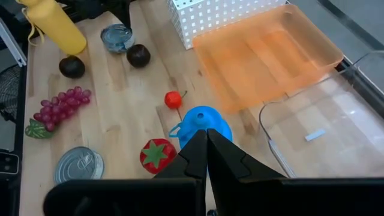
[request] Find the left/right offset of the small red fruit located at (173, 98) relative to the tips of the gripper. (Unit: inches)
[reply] left by 1.9in
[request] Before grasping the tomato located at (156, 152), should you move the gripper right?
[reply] no
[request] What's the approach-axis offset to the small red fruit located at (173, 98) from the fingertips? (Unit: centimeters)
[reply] 29.7cm
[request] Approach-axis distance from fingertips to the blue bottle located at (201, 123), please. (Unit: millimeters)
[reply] 92mm
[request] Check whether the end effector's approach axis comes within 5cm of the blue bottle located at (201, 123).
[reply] yes
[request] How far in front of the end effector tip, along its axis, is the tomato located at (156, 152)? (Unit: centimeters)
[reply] 19.1cm
